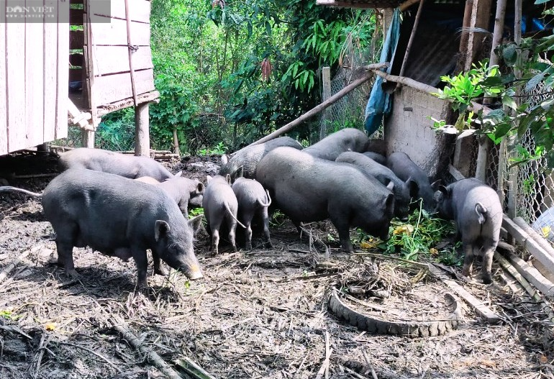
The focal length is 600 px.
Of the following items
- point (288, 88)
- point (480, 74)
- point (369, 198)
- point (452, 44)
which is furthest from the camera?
point (288, 88)

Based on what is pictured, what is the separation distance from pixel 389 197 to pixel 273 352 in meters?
2.43

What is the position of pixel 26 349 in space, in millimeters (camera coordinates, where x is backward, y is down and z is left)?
(-3902, 1043, 1630)

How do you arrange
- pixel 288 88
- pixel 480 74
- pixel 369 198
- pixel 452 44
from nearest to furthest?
1. pixel 480 74
2. pixel 369 198
3. pixel 452 44
4. pixel 288 88

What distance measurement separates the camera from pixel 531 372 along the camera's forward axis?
3748mm

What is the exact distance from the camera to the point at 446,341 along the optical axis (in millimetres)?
4203

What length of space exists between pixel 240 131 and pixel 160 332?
10777 mm

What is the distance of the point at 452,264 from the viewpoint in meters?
5.81

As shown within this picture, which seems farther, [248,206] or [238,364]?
[248,206]

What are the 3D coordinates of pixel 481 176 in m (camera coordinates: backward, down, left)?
(-6.16, -0.13, -2.10)

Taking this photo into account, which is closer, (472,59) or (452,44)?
(472,59)

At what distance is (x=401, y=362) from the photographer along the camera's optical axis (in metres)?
3.89

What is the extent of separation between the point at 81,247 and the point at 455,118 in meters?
4.23

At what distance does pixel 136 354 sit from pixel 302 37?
1012cm

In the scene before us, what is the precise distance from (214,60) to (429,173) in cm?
1119

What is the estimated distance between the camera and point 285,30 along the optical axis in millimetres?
14797

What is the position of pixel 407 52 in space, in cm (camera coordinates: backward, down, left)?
(-839, -191, -183)

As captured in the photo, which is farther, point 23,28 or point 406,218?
point 406,218

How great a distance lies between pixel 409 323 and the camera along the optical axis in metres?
4.26

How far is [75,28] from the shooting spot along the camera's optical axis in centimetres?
1262

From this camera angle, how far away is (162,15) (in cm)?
1795

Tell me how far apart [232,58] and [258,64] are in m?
3.50

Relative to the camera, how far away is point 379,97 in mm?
9008
